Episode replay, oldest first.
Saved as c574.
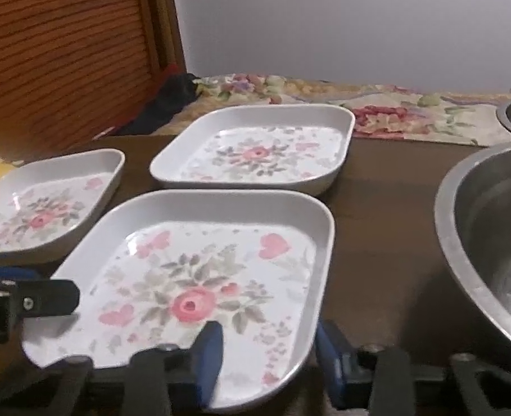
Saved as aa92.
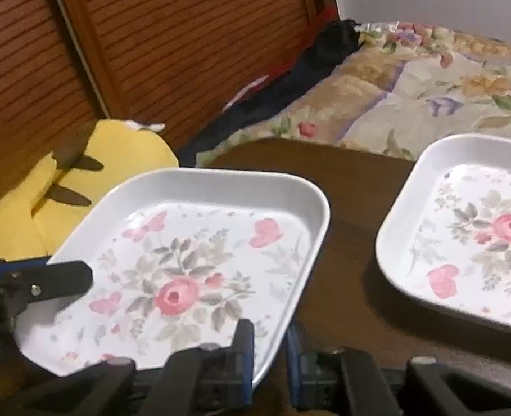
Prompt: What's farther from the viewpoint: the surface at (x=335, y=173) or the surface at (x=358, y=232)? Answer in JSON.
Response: {"result": "surface at (x=335, y=173)"}

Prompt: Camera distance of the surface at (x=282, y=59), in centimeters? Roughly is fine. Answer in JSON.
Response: {"result_cm": 111}

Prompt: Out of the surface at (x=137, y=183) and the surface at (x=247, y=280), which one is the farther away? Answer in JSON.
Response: {"result": "surface at (x=137, y=183)"}

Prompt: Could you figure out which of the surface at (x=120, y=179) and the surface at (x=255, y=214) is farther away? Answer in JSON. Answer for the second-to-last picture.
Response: {"result": "surface at (x=120, y=179)"}

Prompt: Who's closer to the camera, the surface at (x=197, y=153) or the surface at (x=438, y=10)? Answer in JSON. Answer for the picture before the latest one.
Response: {"result": "surface at (x=197, y=153)"}

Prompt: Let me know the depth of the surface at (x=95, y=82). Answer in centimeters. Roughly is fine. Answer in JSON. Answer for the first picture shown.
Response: {"result_cm": 108}

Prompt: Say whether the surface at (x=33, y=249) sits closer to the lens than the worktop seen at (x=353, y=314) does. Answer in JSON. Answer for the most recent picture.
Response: {"result": false}

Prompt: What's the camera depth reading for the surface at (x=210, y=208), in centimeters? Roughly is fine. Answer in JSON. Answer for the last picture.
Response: {"result_cm": 23}

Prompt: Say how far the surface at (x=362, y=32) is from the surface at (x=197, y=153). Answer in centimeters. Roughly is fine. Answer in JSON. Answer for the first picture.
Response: {"result_cm": 188}

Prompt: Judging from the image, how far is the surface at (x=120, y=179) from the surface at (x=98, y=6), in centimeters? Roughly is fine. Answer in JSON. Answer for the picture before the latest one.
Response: {"result_cm": 94}

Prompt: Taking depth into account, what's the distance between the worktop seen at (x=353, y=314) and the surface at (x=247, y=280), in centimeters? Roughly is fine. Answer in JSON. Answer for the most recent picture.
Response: {"result_cm": 6}

